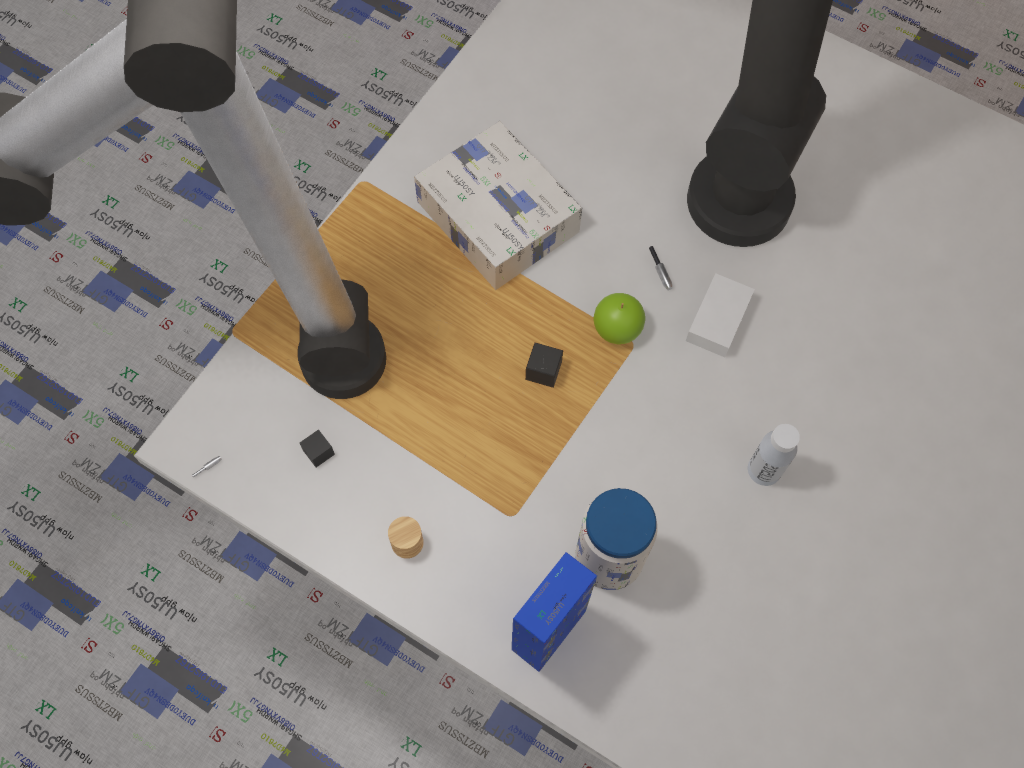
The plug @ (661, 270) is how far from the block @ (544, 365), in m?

0.2 metres

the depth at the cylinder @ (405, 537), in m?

1.3 metres

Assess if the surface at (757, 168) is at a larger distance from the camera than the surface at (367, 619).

No

